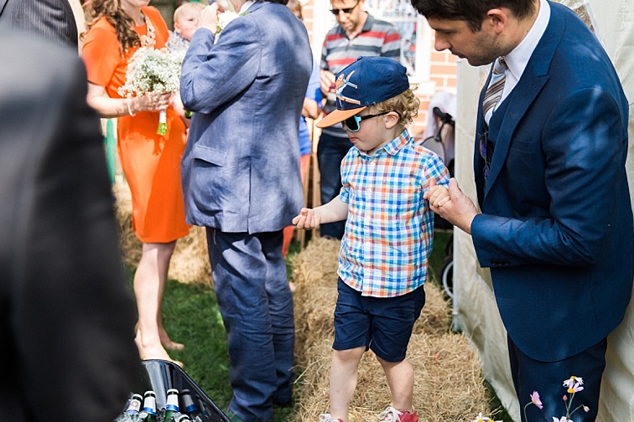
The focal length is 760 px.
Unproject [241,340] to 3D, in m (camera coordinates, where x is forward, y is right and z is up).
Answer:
(3.89, -0.38, -0.66)

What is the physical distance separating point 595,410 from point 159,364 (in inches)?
74.1

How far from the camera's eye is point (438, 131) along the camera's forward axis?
6.32 meters

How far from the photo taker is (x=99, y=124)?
101cm

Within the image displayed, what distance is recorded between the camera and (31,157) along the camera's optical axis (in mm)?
883

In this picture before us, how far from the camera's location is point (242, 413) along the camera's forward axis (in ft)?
13.0

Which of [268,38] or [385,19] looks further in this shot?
[385,19]

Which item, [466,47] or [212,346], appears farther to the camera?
[212,346]

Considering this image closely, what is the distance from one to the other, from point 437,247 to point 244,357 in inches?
163

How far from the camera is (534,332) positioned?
8.15 feet

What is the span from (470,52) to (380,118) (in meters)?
0.62

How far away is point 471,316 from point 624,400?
2125 millimetres

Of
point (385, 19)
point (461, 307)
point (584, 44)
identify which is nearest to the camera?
point (584, 44)

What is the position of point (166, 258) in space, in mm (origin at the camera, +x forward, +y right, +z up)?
(4470, -881, -277)

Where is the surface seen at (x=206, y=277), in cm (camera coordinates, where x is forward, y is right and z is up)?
(649, -94, -57)

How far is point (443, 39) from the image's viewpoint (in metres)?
2.38

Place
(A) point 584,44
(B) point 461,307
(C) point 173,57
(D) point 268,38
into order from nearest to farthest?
(A) point 584,44 → (D) point 268,38 → (C) point 173,57 → (B) point 461,307

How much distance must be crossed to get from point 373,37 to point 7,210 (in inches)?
228

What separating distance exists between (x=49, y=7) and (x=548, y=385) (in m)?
2.50

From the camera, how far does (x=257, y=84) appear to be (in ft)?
11.7

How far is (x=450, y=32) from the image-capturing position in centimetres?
232

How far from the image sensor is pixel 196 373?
4.65 metres

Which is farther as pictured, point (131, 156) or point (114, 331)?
point (131, 156)
